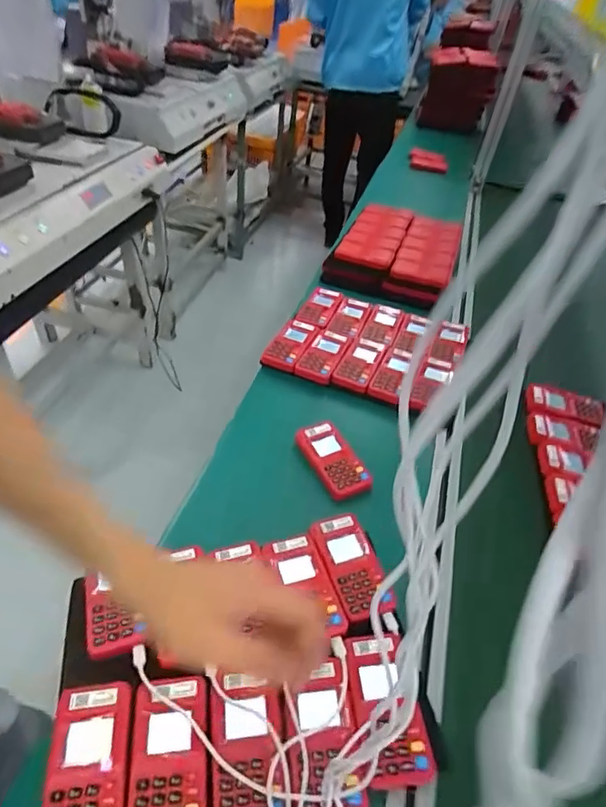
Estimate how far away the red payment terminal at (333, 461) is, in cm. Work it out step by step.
Edge pixels: (309, 426), (357, 495)
Actual span ≈ 12.0 cm
Span in the image = √((357 - 309)² + (495 - 426)²) = 84 px
Focal length ≈ 500 px
Distance = focal length · actual span / span in the image = 500 · 12.0 / 84 = 71.4 cm
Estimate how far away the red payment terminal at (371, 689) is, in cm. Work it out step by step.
Edge pixels: (367, 636), (406, 788)
Actual span ≈ 14.6 cm
Span in the image = √((406 - 367)² + (788 - 636)²) = 157 px
Distance = focal length · actual span / span in the image = 500 · 14.6 / 157 = 46.5 cm
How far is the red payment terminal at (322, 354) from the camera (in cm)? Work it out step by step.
Edge pixels: (333, 332), (308, 381)
Actual span ≈ 9.6 cm
Span in the image = √((333 - 308)² + (381 - 332)²) = 55 px
Distance = focal length · actual span / span in the image = 500 · 9.6 / 55 = 87.3 cm
